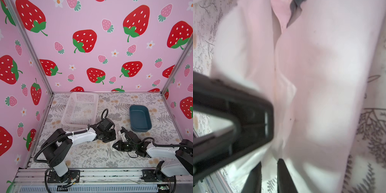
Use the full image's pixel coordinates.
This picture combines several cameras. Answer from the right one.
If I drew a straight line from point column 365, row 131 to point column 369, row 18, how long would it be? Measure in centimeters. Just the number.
5.7
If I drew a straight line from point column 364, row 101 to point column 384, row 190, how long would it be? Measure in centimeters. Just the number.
4.6
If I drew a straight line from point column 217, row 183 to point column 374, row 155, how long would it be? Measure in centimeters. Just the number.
28.6
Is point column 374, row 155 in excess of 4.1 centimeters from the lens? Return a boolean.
true
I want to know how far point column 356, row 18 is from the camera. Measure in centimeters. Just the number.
7.2
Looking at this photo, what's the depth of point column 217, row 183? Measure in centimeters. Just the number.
24.2
